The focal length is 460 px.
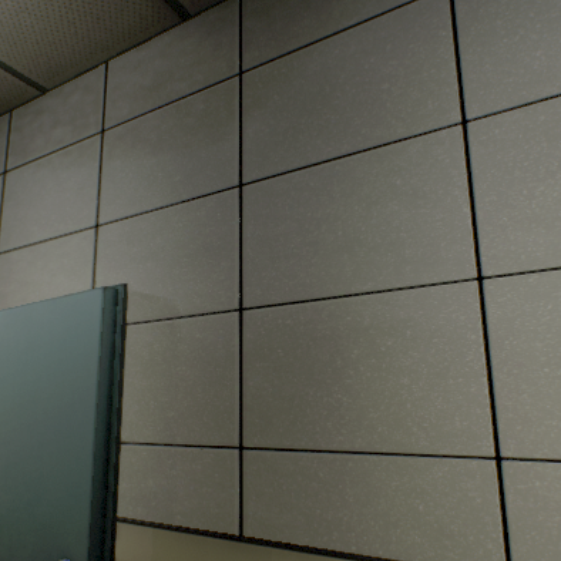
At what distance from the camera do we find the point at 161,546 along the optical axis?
61.8 inches

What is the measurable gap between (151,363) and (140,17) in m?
1.52

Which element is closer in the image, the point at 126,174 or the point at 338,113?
the point at 338,113

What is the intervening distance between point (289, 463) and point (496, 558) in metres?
0.63

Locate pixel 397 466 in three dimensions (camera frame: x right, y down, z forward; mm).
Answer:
(340, 541, 1279)

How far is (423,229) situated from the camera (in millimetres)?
1395

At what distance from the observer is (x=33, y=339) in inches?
76.7

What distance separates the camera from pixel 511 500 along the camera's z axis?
1.12 m

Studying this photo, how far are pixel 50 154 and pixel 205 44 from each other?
3.47ft

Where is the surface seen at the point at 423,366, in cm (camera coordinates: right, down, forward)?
(42, 25, 131)

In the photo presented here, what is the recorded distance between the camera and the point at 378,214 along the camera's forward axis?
1.48m

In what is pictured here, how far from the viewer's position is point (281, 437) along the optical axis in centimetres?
148

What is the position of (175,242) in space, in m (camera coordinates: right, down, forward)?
(-0.43, -0.15, 1.90)

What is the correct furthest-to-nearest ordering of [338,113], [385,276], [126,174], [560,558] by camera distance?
[126,174] > [338,113] > [385,276] > [560,558]

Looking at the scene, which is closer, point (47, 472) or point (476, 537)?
point (476, 537)

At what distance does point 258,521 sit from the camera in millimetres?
1456

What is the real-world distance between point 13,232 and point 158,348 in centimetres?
129

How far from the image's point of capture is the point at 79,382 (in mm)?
1707

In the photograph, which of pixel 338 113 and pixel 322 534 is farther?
pixel 338 113

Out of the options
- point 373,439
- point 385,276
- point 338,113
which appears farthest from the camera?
point 338,113

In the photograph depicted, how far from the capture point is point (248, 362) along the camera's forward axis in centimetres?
160

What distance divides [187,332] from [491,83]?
133 centimetres

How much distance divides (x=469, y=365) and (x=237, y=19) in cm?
167
